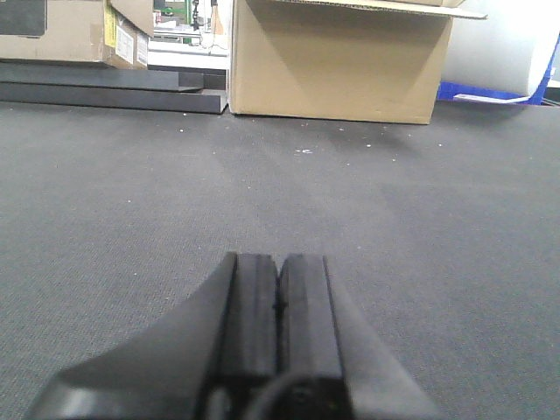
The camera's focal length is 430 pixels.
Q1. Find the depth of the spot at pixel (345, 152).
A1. 0.731 m

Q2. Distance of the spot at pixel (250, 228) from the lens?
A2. 0.450 m

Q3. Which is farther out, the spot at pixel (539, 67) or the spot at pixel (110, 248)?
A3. the spot at pixel (539, 67)

